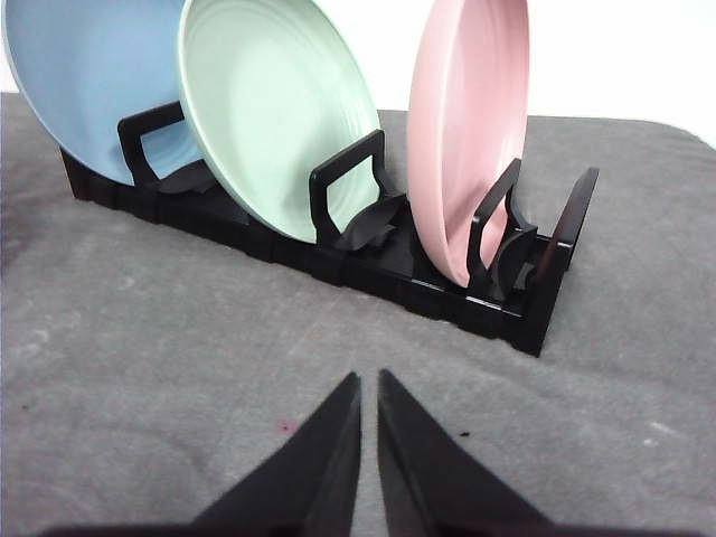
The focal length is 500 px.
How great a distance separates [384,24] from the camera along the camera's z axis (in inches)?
25.58

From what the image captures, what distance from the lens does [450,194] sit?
1.135 feet

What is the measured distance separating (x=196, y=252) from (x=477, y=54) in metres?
0.245

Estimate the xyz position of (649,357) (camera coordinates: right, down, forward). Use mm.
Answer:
(172, 55, 310)

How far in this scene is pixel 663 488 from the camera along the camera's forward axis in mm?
235

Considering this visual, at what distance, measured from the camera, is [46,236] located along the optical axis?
388mm

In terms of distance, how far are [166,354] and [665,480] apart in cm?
26.5

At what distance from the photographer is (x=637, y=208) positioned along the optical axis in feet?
1.573

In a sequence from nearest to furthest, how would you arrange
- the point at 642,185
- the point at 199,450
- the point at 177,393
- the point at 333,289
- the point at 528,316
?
the point at 199,450, the point at 177,393, the point at 528,316, the point at 333,289, the point at 642,185

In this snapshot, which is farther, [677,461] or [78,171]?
[78,171]

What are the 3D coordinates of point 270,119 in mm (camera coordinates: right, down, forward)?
(-72, -110, 377)

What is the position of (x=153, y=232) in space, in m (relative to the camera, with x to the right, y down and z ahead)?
(-0.169, -0.027, 0.401)

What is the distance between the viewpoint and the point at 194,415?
0.833 ft

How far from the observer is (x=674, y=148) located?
625 mm

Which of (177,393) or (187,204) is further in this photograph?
(187,204)

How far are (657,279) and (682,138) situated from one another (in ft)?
1.261

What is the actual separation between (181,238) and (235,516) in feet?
1.168

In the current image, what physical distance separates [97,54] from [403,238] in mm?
288

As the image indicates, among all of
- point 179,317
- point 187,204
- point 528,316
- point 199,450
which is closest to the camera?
point 199,450

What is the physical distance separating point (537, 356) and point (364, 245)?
0.466ft

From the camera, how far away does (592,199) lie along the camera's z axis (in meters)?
0.491

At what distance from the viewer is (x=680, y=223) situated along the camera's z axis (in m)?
0.459

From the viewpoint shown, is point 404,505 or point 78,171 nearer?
point 404,505
